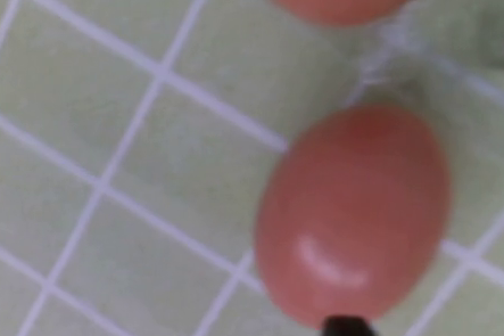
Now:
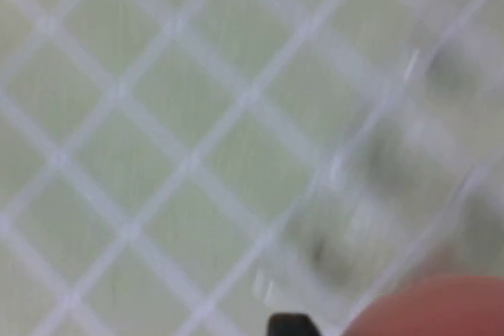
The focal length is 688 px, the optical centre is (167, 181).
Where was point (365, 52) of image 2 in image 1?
out of view
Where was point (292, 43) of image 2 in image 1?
out of view
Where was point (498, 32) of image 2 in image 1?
out of view
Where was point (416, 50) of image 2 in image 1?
out of view
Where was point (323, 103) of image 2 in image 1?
out of view
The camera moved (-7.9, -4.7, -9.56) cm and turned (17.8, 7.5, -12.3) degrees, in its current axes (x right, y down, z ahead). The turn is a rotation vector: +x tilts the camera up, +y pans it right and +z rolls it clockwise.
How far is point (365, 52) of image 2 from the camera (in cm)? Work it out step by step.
Same point in image 1: out of view, so can't triangulate
Estimated depth ≈ 29.6 cm
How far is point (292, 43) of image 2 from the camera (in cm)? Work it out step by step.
Same point in image 1: out of view, so can't triangulate
Estimated depth ≈ 30.0 cm
